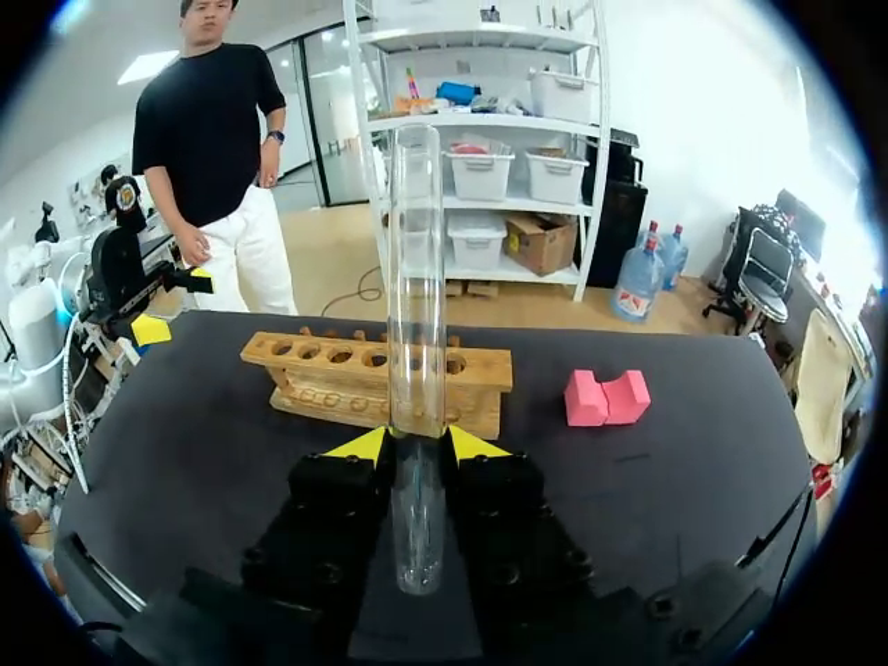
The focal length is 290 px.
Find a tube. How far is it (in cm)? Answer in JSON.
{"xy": [418, 332], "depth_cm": 10.4}
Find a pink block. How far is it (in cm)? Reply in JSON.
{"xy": [584, 396], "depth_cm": 23.5}
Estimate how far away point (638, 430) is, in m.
0.231
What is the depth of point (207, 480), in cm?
21.0
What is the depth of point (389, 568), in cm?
16.7
